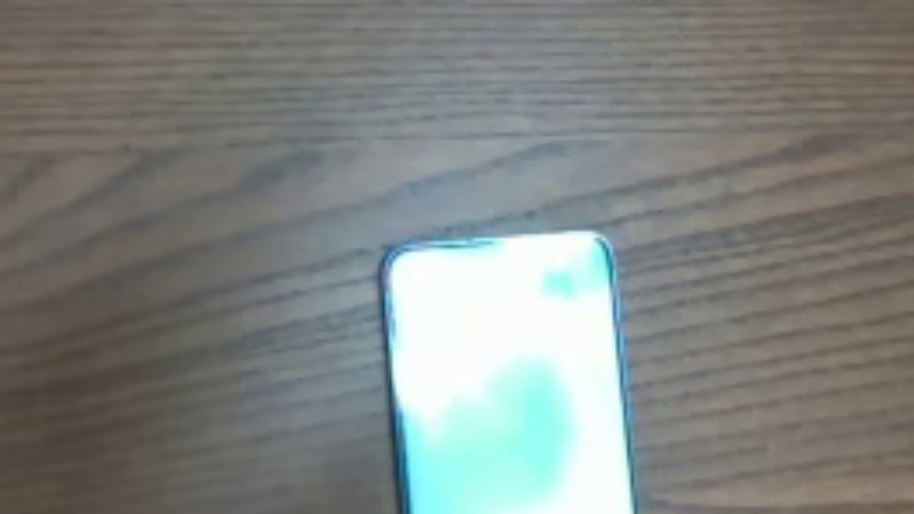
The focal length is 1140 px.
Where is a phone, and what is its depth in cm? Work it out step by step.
Location: (509, 386)
Endpoints: (404, 499), (630, 477)
Size in the image = √((630 − 404)² + (499 − 477)²) = 227 px
Physical size ≈ 7.3 cm
Distance = focal length × physical size ÷ size in the image = 1140 × 7.3 ÷ 227 = 36.7 cm
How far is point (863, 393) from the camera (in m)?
0.395
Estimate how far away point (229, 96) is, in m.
0.368
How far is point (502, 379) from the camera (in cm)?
36.5
